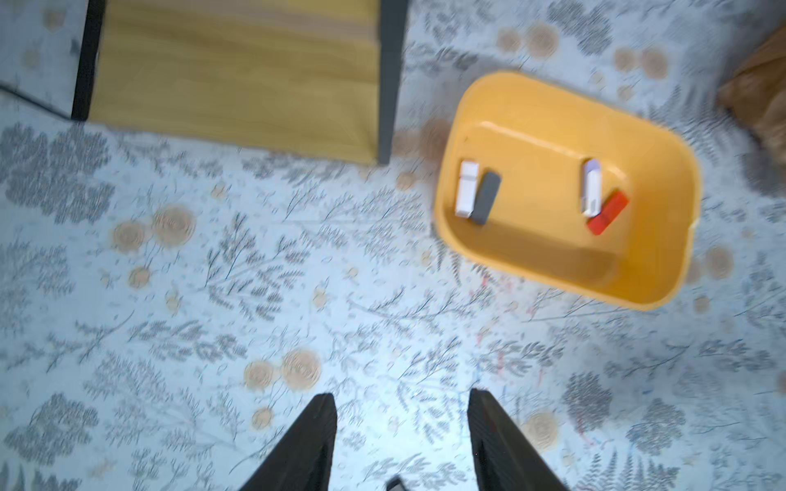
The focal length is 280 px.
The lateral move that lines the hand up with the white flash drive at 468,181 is 0.076m to the right.
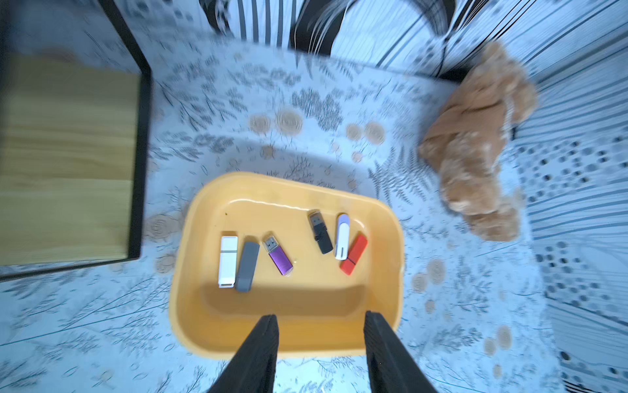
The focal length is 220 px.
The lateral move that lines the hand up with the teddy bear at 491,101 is 0.281m to the right.
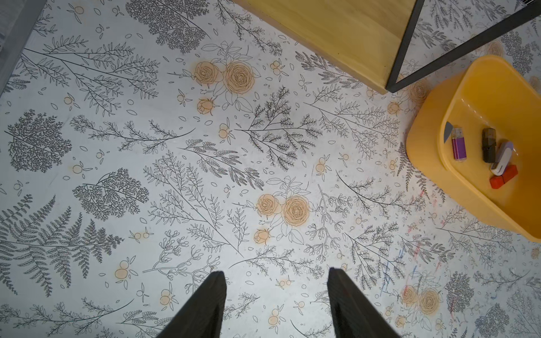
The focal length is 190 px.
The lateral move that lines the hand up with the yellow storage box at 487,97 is 0.325m to the right.
